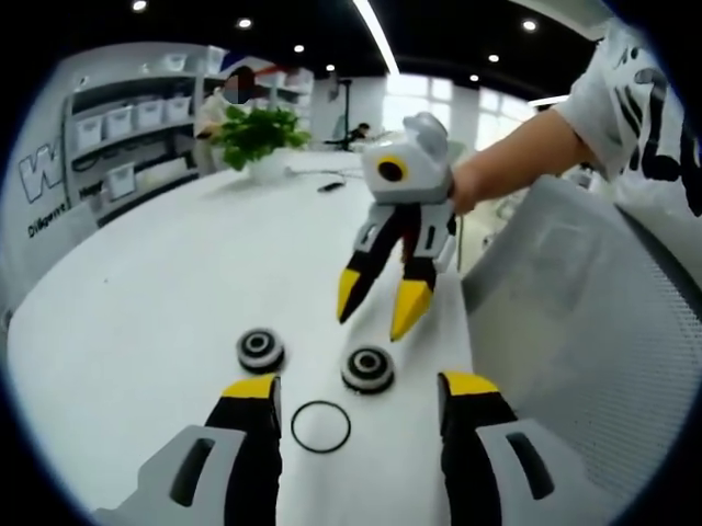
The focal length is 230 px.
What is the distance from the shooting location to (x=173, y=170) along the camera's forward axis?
1.70 m

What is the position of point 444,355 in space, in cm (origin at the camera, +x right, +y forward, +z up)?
(8.4, 20.0, -8.2)

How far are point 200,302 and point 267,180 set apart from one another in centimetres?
62.8

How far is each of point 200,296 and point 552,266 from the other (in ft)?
1.33

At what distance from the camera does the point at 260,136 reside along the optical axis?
629 millimetres

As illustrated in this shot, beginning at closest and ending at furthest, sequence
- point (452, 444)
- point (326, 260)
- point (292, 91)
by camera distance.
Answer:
point (452, 444) < point (326, 260) < point (292, 91)

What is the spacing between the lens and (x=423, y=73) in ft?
10.59

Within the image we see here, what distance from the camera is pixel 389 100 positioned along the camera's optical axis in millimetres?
3600

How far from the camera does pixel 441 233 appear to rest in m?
0.19

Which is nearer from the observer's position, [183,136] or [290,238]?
[290,238]

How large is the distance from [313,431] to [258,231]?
1.187ft

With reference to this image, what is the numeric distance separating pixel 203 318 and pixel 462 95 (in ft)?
16.79

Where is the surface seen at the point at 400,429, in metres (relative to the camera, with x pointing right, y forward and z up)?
(0.033, 0.142, -0.118)

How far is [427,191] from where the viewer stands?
19.3 cm

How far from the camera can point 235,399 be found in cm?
7.1

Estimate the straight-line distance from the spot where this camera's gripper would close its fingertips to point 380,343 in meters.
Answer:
0.10

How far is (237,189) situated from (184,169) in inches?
77.45

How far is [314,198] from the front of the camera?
1.920 ft

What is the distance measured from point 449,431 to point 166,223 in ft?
2.32

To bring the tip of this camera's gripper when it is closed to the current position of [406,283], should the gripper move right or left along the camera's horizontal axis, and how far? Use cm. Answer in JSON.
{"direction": "right", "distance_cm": 3.6}

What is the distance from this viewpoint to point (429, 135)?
0.556 ft

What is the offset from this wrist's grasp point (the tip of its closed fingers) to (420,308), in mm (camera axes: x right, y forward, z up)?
(46, 58, 28)

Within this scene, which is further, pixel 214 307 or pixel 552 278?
pixel 214 307

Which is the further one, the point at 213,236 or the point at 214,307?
the point at 213,236

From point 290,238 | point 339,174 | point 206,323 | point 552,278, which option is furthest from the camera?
point 339,174

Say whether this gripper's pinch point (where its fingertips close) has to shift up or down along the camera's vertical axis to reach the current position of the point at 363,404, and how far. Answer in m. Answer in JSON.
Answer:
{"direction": "down", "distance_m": 0.047}

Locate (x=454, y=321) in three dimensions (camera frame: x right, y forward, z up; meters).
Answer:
(0.109, 0.238, -0.058)
